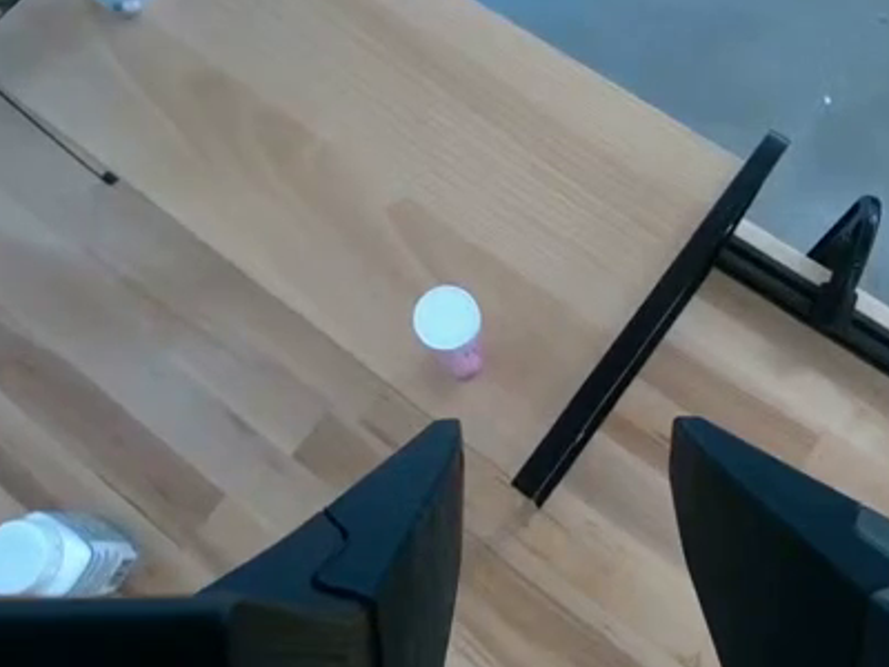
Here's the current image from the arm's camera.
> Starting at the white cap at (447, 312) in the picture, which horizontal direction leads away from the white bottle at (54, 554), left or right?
right
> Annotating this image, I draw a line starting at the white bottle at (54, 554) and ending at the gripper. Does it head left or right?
right
